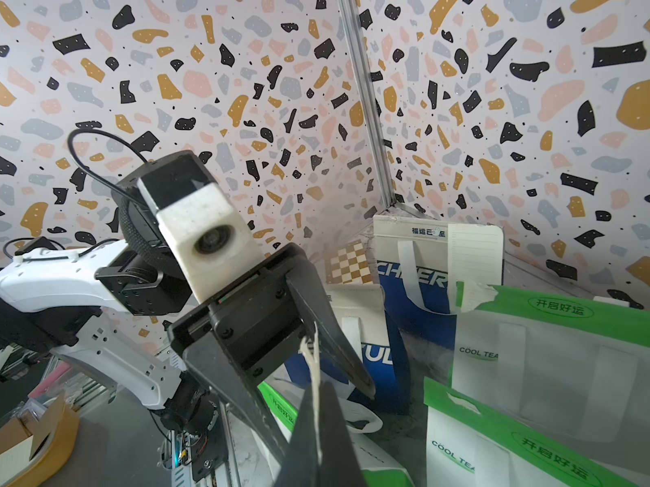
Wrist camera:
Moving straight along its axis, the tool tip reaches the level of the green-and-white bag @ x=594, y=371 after 0.130 m.
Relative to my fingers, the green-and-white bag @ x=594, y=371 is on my right.
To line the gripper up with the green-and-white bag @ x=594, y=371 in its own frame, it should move 0.274 m right and 0.143 m down.
